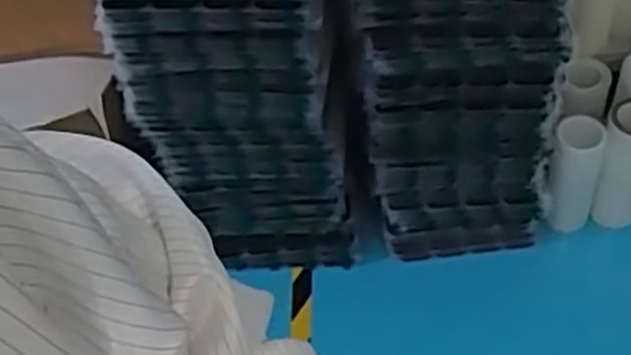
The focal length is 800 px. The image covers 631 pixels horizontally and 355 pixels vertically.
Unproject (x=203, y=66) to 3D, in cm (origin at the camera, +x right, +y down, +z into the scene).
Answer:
(-17.4, -17.5, 128.6)

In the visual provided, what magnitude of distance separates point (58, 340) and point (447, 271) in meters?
1.529

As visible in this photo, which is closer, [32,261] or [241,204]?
[32,261]

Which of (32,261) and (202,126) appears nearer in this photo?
(32,261)

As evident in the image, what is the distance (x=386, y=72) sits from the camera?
4.118 ft

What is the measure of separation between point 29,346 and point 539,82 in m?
1.162

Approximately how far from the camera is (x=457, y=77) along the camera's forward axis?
1.233m

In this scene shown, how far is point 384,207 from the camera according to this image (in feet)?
5.200

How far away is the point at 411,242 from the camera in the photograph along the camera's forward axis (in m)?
1.650

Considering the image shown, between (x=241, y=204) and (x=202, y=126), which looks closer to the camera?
(x=202, y=126)

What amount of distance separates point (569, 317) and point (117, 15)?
988 millimetres

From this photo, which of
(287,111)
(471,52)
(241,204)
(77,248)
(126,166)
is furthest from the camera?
(241,204)

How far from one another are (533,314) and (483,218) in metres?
0.214

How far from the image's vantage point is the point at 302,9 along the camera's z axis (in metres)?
1.144

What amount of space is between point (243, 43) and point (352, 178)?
49.7 cm

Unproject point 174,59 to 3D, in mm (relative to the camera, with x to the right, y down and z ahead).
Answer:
(-220, -185, 1296)

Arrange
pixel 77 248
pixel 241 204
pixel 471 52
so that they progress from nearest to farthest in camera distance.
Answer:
pixel 77 248, pixel 471 52, pixel 241 204

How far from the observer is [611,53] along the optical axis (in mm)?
1756

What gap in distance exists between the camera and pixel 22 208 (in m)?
0.198

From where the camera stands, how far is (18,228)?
0.201 m

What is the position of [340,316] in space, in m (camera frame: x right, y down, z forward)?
(0.051, 0.277, 1.604)

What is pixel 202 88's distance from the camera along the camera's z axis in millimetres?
1334

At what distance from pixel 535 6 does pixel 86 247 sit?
3.386ft
